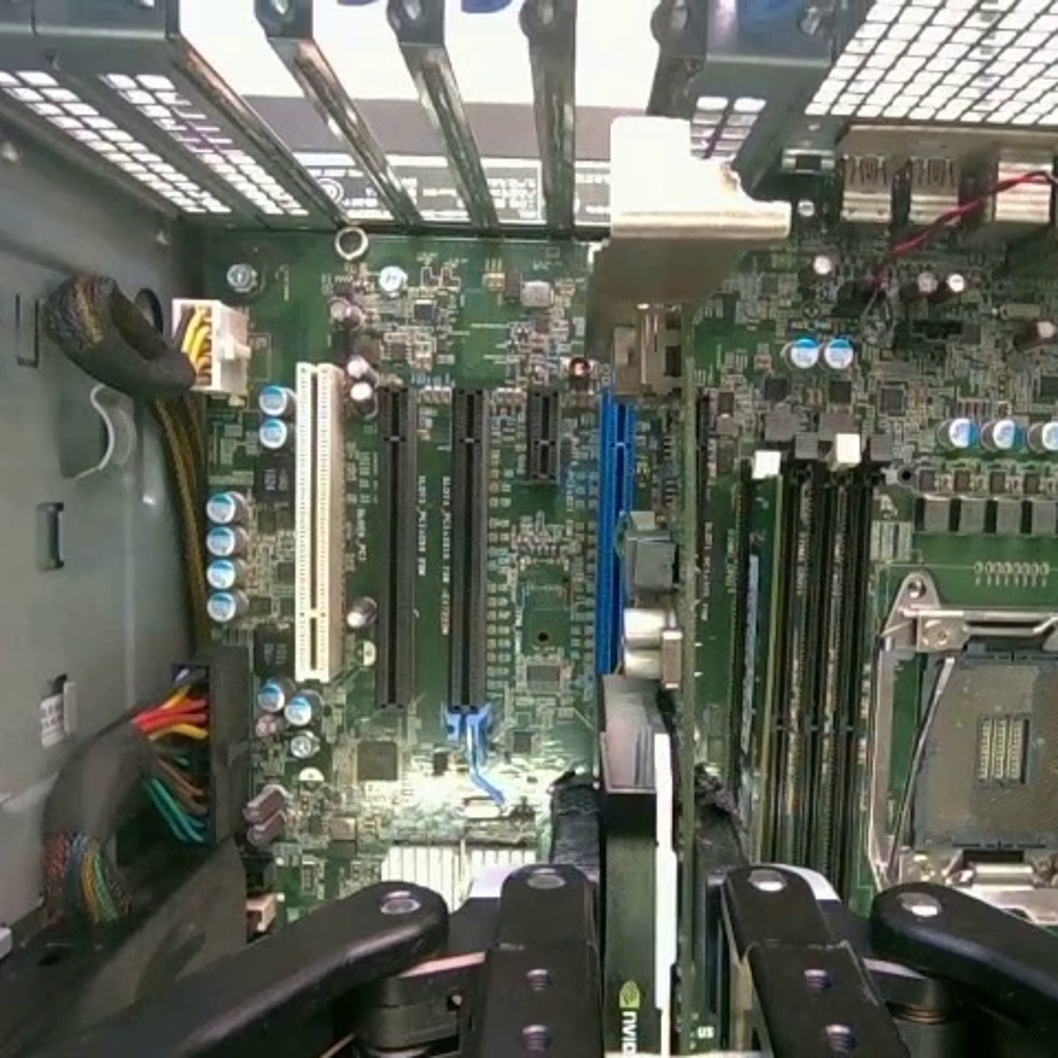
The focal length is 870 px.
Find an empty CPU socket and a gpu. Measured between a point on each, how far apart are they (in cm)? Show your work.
Empty CPU socket: pixel (1001, 748), depth ≈ 25.3 cm
Gpu: pixel (635, 827), depth ≈ 13.2 cm
Difference in the image plane ≈ 11.5 cm
Depth difference = 25.3 − 13.2 = 12.1 cm
Straight-line distance = √(difference in the image plane² + depth difference²) = √(11.5² + 12.1²) = 16.7 cm
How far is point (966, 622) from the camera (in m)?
0.249
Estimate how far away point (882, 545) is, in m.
0.249
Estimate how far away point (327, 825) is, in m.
0.251
